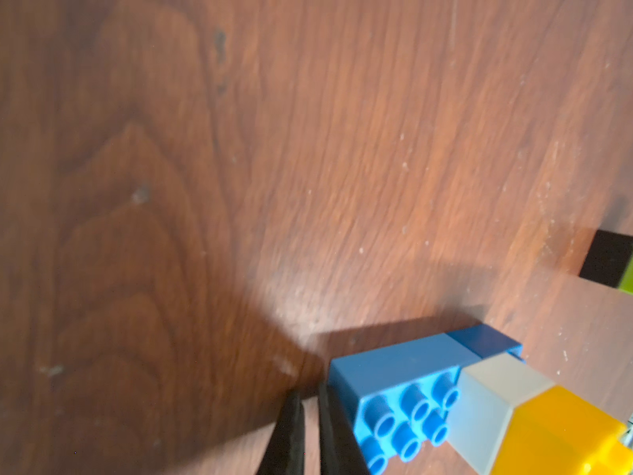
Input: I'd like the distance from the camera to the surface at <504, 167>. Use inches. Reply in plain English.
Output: Maybe 4 inches.
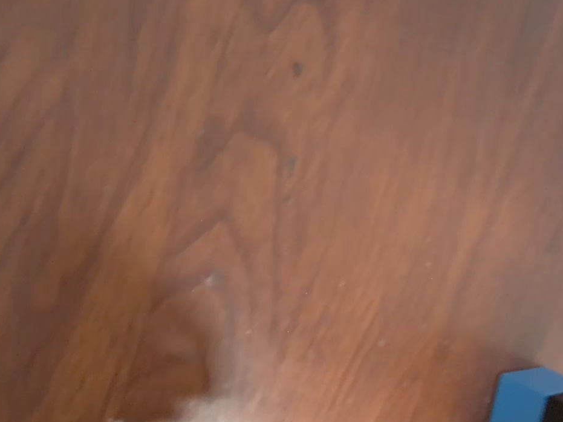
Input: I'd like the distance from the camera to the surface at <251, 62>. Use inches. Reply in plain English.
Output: Maybe 4 inches.
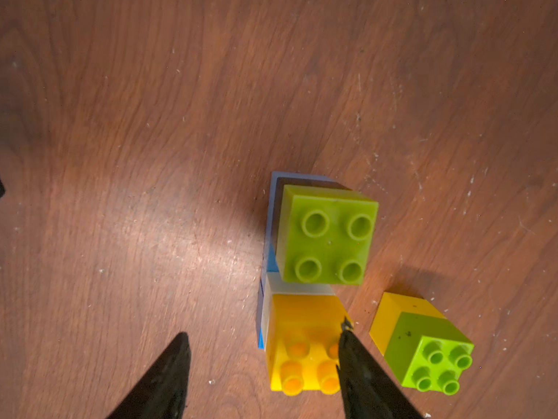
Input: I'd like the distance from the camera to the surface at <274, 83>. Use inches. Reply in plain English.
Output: Maybe 5 inches.
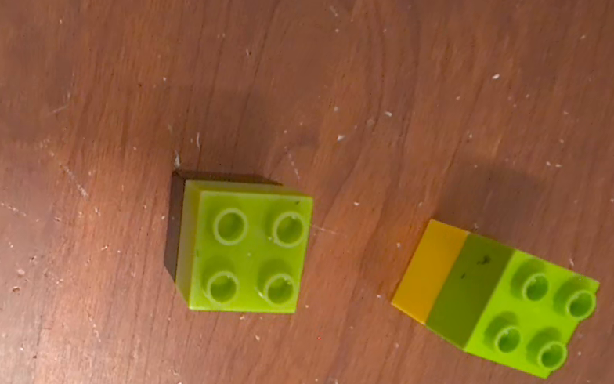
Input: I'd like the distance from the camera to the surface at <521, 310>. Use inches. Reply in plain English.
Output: Maybe 7 inches.
